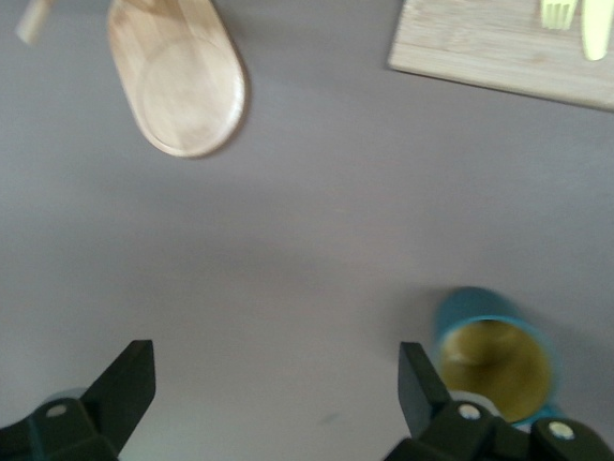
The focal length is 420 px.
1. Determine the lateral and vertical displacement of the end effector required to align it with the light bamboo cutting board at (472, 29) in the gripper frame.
Move 15.6 cm to the right and 19.9 cm up.
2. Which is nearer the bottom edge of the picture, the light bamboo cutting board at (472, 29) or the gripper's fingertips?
The gripper's fingertips are closer to the bottom edge than the light bamboo cutting board at (472, 29).
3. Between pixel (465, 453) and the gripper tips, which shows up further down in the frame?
Pixel (465, 453) is further down in the frame.
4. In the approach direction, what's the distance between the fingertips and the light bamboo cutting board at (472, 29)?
21.0 cm forward.
